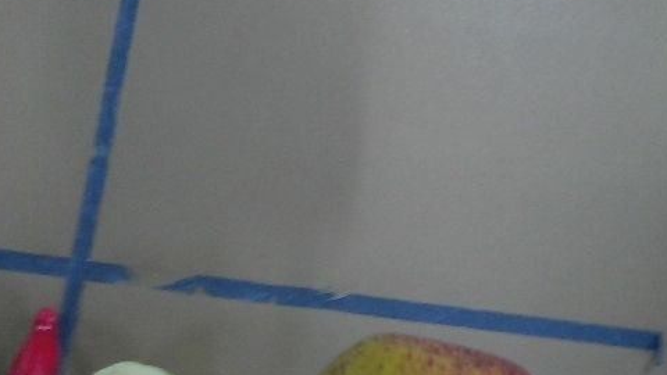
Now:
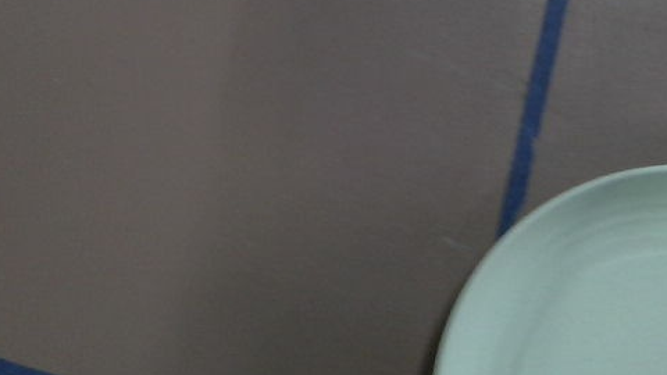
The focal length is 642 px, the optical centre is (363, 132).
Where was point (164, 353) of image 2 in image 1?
[553, 271]
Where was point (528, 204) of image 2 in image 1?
out of view
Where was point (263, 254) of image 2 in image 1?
[624, 171]
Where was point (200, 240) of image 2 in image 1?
[566, 165]
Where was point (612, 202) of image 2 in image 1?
out of view
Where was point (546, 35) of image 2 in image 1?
out of view
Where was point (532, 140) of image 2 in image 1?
out of view
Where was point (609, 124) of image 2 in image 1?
out of view
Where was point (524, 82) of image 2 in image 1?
out of view
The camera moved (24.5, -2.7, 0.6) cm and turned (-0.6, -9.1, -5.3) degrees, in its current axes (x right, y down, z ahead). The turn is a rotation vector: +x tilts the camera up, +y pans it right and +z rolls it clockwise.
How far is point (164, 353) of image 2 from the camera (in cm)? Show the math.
Match in image 1: (553, 271)
Lens distortion: small
With the camera's turn undone = (553, 271) rotated by (0.6, 9.1, 5.3) degrees = (655, 295)
Shift in x = 655 - 164 = 491 px
Pixels from centre = 655 - 363 = 292 px
Depth = (focal length * move right - pixels from centre * move ahead) / shift = (642 * 24.5 - 292 * 0.6) / 491 = (15729 - 175.2) / 491 = 15553.8 / 491 = 31.7 cm
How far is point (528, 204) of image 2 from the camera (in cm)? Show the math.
Match in image 1: out of view, so can't triangulate
Estimated depth ≈ 31.2 cm
